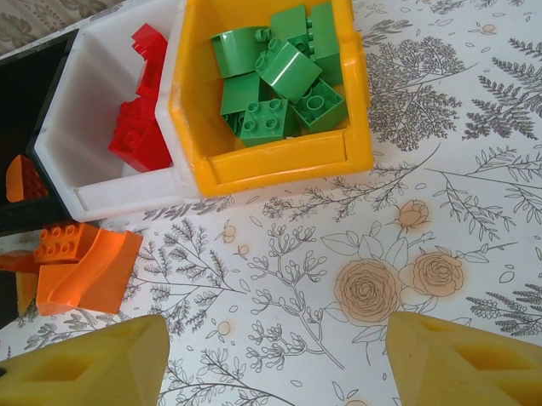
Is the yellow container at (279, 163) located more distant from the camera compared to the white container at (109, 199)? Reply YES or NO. NO
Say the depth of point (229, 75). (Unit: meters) About 0.261 m
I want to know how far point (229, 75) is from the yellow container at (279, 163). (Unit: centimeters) About 9.5 cm
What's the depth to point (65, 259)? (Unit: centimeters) About 27.6 cm
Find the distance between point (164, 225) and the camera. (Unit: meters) About 0.279 m
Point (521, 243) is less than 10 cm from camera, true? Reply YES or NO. NO
